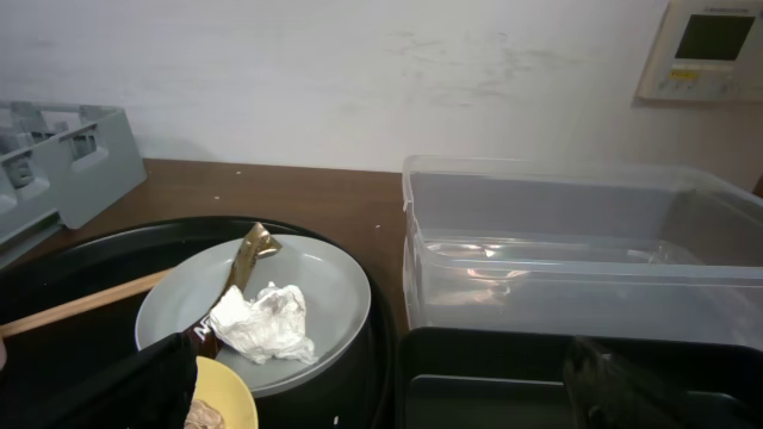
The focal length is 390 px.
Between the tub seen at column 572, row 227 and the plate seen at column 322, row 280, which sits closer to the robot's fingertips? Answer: plate
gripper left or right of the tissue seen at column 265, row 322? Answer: right
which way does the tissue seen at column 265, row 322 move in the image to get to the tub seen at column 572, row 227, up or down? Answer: up
